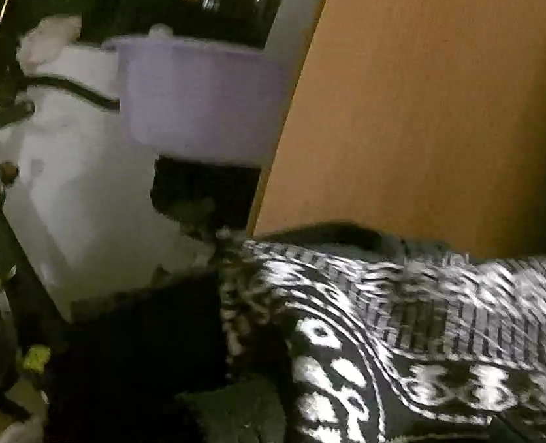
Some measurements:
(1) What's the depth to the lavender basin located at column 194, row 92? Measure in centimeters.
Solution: 72.2
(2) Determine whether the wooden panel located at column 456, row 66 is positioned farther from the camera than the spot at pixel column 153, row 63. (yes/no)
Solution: No
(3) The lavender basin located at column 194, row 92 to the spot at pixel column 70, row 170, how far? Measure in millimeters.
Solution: 724
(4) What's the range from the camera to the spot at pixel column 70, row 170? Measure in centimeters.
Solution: 128.8
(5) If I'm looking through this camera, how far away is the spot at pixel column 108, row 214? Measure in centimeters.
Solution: 129.2
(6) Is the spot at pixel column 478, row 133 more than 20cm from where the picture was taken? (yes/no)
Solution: Yes
